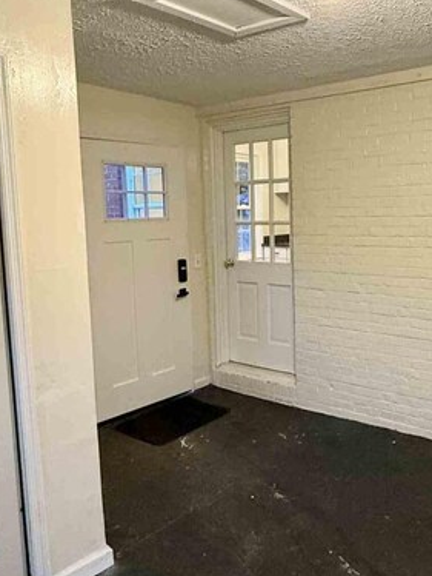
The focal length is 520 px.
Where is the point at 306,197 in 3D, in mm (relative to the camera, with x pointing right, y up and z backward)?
(675, 651, -3682)

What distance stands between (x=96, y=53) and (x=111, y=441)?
2.35 metres

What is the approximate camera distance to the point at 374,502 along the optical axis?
2.60 meters

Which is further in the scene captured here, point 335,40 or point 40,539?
point 335,40

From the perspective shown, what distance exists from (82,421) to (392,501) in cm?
160

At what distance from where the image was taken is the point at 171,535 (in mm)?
2482

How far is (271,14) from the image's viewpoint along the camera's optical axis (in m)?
2.21

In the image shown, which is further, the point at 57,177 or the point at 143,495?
the point at 143,495

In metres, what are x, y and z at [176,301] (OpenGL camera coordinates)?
(-0.28, -0.10, -4.19)

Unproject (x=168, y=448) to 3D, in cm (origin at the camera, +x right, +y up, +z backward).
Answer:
(-27, -100, -336)

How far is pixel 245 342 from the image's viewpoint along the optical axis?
14.5ft

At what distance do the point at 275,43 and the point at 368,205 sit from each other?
1262 millimetres

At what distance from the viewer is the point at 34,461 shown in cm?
204

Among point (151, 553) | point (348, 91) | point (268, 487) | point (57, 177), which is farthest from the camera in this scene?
point (348, 91)

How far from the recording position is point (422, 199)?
3.13 m

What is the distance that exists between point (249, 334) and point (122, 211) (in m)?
1.45

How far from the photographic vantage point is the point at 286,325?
411 centimetres

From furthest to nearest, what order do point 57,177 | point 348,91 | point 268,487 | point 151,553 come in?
point 348,91 > point 268,487 > point 151,553 > point 57,177

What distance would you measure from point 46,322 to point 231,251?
249cm

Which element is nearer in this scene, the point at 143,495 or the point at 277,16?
the point at 277,16

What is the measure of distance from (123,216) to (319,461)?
213 cm

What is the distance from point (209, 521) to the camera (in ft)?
8.39

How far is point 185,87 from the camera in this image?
3513mm
